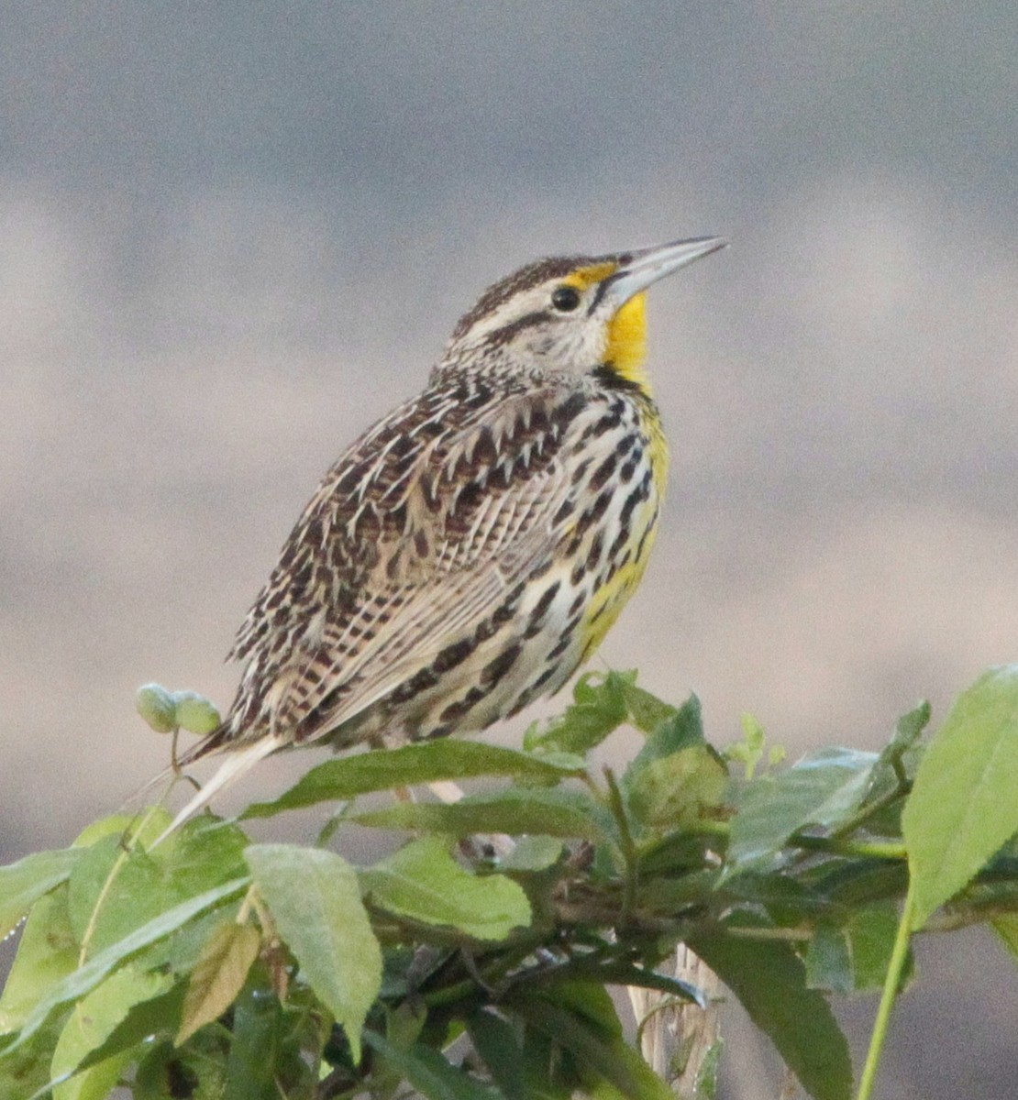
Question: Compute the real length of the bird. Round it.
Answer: 21 cm

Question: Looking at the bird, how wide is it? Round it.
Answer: 8 cm

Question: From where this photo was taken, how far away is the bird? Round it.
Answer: 66 cm

